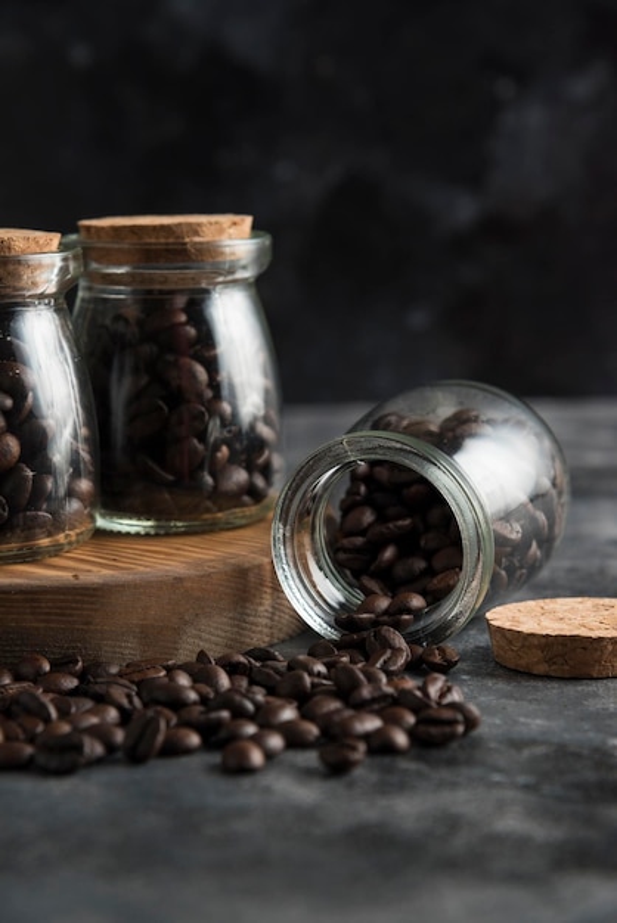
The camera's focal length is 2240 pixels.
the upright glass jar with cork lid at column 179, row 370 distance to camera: 58.7 cm.
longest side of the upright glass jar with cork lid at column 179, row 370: 8.4 cm.
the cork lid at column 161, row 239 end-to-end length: 4.5 cm.
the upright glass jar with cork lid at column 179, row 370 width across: 4.8 cm.
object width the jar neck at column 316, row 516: 5.3 cm.
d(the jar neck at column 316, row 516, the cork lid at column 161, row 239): 8.4 cm.
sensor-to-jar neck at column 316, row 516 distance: 59.3 cm.
